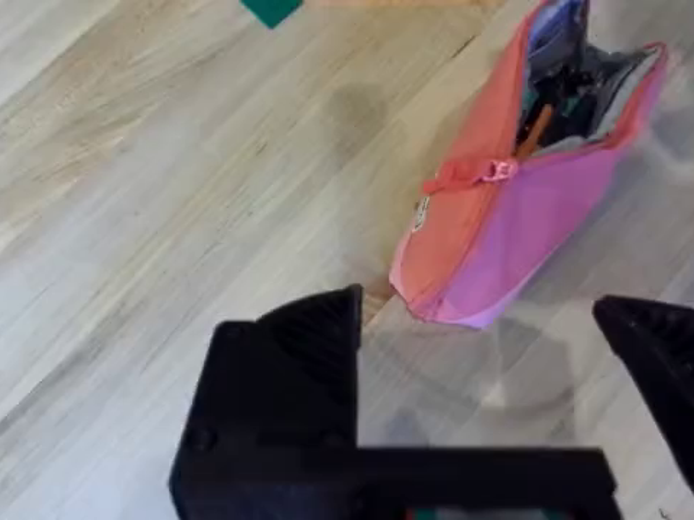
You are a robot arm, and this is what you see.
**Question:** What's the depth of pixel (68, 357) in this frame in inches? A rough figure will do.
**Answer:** 14 inches

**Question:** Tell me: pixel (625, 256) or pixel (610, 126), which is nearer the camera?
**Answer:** pixel (610, 126)

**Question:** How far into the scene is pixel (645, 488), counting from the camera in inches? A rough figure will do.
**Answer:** 13 inches

